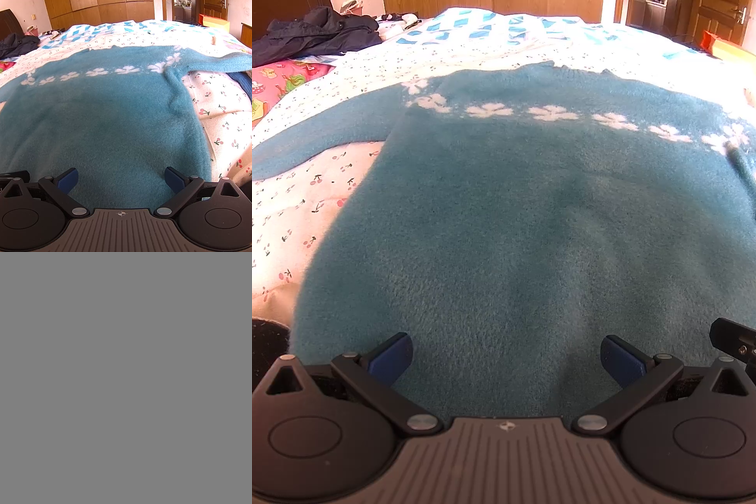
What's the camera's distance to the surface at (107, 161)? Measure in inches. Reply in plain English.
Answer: The distance from the camera to the surface at (107, 161) is 6.4 inches.
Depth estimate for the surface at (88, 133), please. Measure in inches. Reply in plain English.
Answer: Along the camera's viewing axis, the surface at (88, 133) is 7.6 inches out.
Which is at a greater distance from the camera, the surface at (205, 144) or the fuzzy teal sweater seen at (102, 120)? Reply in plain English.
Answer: As for the surface at (205, 144) and the fuzzy teal sweater seen at (102, 120), the farther away is the fuzzy teal sweater seen at (102, 120).
